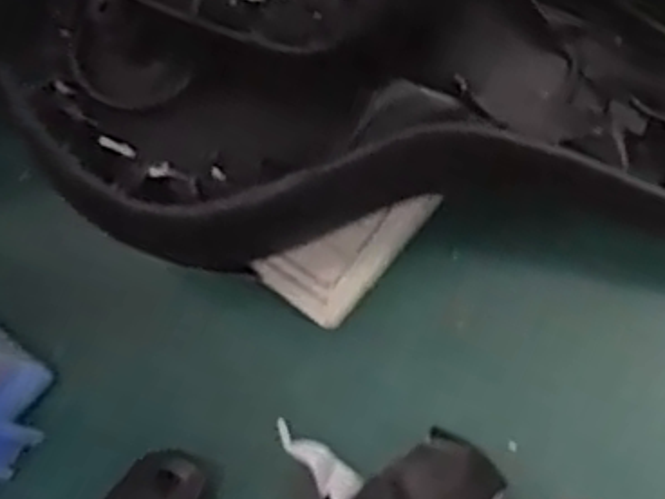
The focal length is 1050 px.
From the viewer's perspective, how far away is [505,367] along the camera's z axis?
0.351m

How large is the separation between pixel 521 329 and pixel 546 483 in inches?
2.13

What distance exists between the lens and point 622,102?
1.035ft

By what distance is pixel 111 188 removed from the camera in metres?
0.317

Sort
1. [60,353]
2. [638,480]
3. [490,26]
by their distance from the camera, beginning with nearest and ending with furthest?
[490,26] → [638,480] → [60,353]

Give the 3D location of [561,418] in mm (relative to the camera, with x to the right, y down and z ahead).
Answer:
(77, 57, 352)

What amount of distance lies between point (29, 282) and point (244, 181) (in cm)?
12.0

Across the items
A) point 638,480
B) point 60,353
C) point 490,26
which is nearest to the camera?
point 490,26

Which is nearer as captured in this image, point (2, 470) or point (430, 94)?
point (430, 94)

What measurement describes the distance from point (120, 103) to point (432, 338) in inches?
4.56

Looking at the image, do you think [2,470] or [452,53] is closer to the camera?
[452,53]

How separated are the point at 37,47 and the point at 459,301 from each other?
14.8 cm

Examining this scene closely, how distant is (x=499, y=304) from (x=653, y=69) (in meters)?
0.093

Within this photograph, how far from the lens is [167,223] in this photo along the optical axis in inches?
12.56

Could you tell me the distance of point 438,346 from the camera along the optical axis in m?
0.352

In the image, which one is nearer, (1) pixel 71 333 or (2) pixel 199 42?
(2) pixel 199 42

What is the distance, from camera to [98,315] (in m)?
0.391

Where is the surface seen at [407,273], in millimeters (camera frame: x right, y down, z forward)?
(26, 8, 362)

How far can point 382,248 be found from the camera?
1.198 feet

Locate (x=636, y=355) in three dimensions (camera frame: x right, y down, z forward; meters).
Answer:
(0.104, 0.036, 0.351)

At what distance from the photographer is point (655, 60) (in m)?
0.311

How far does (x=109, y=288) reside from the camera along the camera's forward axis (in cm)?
39.4

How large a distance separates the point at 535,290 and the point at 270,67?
0.352 feet
